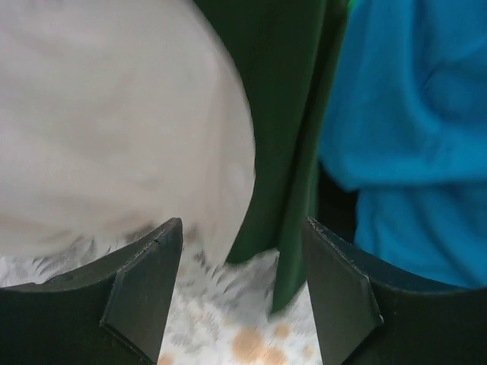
Q: Say whether the arm needs to shift left or right to align with the blue shirt at (405, 138).
A: right
Q: Distance from the jaw tips to the blue shirt at (405, 138) along the approach axis? Give it in cm. Digits only.
A: 14.0
